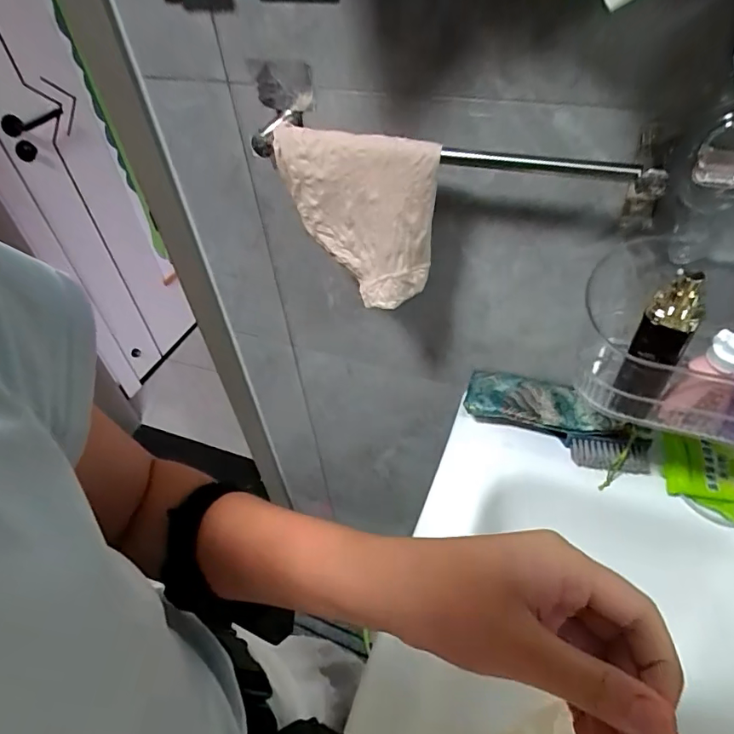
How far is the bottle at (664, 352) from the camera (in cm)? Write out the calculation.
Endpoints: (697, 271), (618, 412)
True span ≈ 13.8 cm
Span in pixels = √((697 − 618)² + (412 − 271)²) = 162 px
Focal length ≈ 500 px
Depth = focal length × true span / span in pixels = 500 × 13.8 / 162 = 42.6 cm
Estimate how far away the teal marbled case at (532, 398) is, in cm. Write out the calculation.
Endpoints: (464, 399), (619, 425)
True span ≈ 20.3 cm
Span in pixels = √((619 − 464)² + (425 − 399)²) = 157 px
Depth = focal length × true span / span in pixels = 500 × 20.3 / 157 = 64.6 cm
